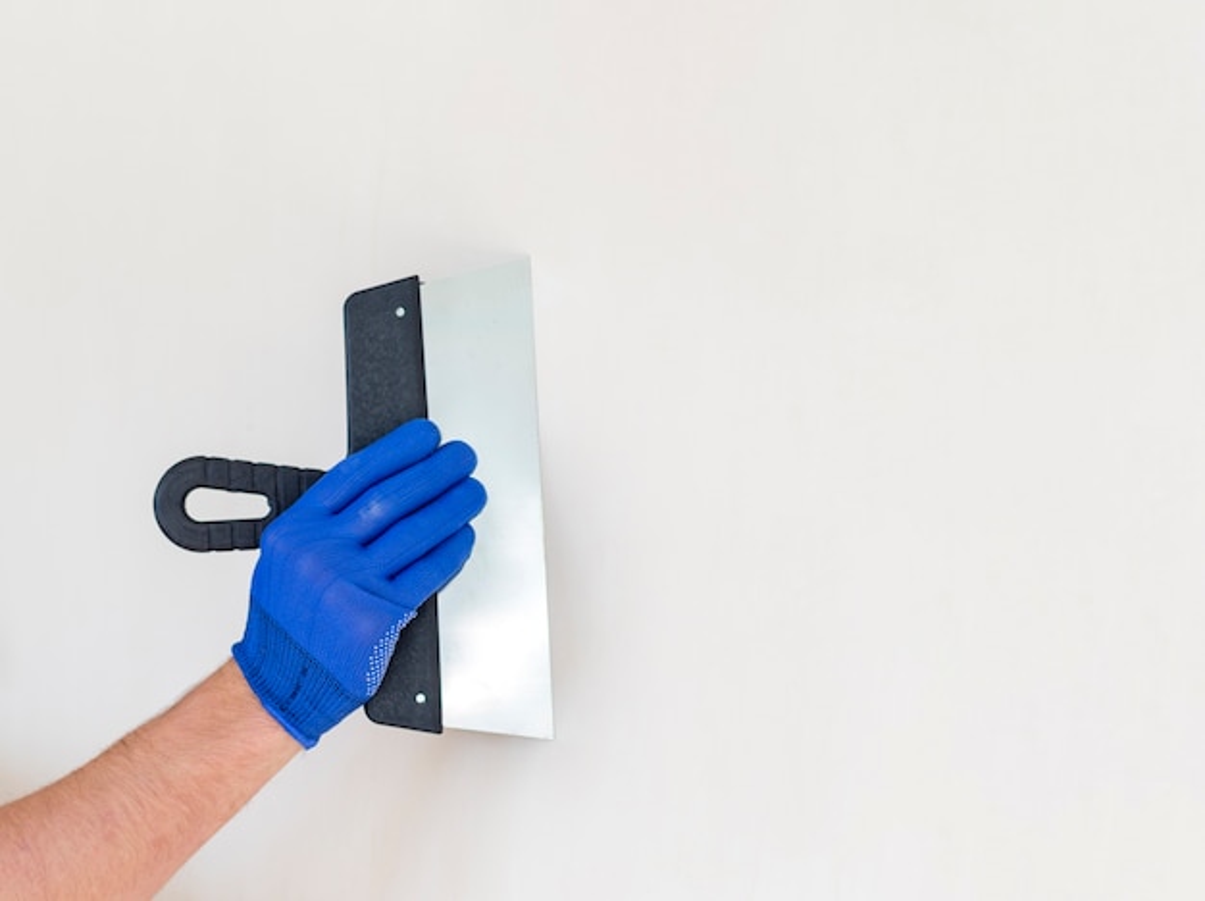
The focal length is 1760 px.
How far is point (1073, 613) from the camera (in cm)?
96.4
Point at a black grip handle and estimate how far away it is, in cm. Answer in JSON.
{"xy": [226, 480], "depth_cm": 106.3}
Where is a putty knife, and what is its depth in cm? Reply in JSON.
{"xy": [470, 405], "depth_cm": 112.9}
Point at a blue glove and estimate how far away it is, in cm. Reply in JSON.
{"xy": [357, 574], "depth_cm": 105.4}
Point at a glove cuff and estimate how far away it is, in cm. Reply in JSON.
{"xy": [289, 680], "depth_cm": 106.9}
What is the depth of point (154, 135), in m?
1.36
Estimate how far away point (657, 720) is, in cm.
110.8
